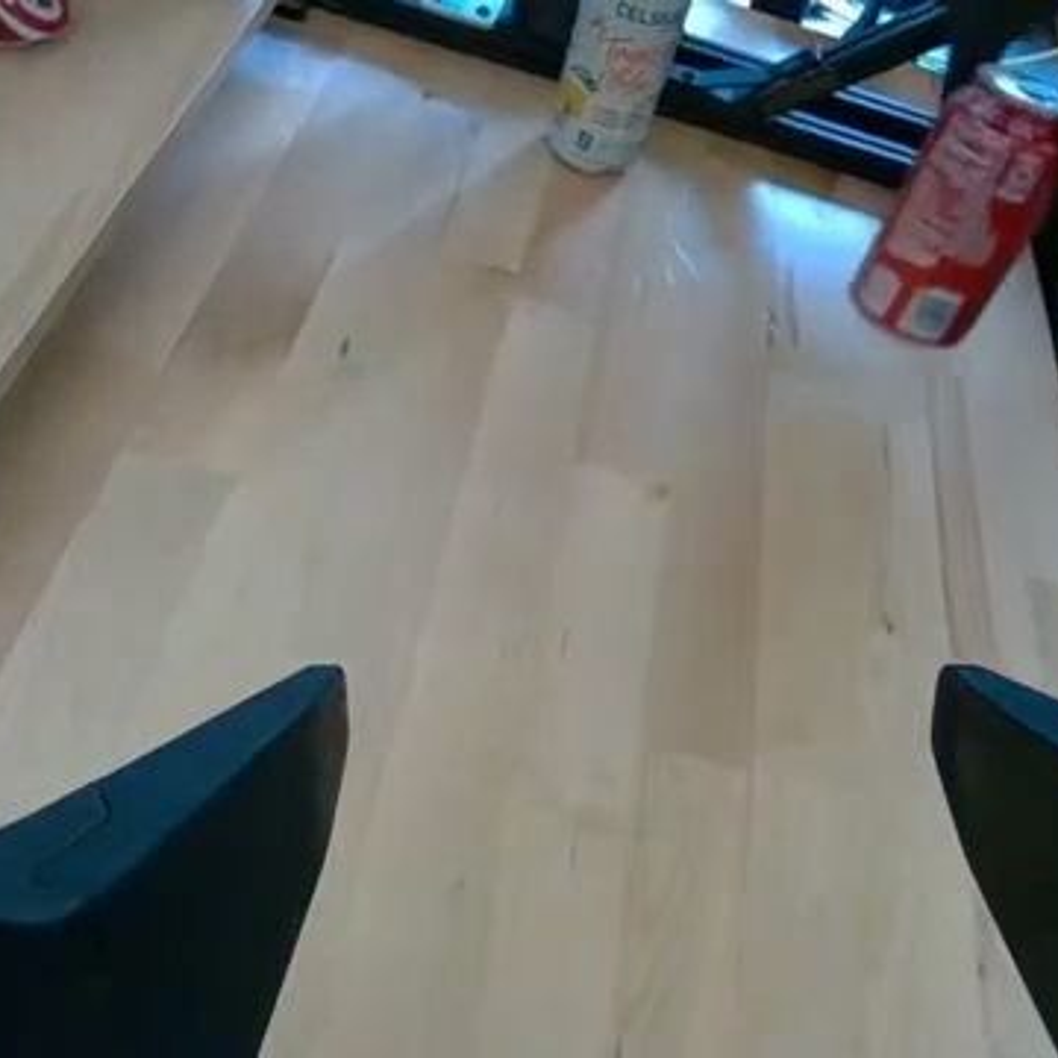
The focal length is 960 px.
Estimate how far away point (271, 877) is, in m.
0.086
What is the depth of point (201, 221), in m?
0.473
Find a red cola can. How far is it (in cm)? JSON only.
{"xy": [983, 180], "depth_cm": 44.1}
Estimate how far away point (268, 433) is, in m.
0.414
